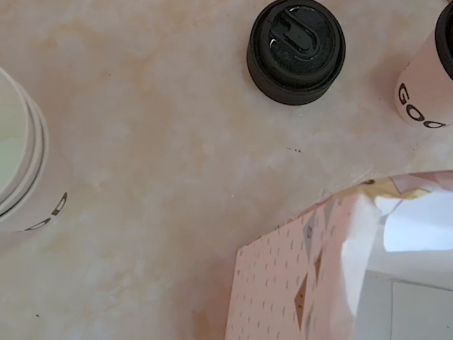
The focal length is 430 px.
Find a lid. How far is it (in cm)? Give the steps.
Position in the image: (296, 40)
Edges: (271, 98), (319, 3)
Apparent span = √((319 - 271)² + (98 - 3)²) = 106 px
Actual span ≈ 9.2 cm
Distance from the camera = focal length · actual span / apparent span = 430 · 9.2 / 106 = 37.3 cm
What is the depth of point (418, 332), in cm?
35.8
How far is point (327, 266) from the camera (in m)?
0.129
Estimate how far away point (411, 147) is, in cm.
41.5
